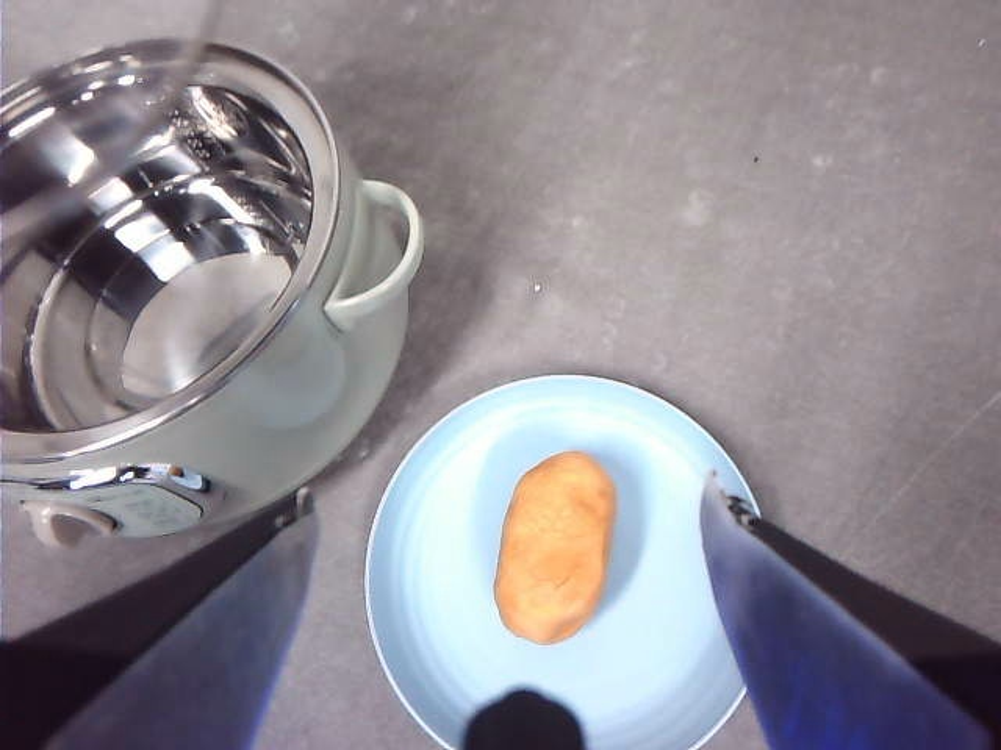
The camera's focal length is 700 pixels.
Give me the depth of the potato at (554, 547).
321 millimetres
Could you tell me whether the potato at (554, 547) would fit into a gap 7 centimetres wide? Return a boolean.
true
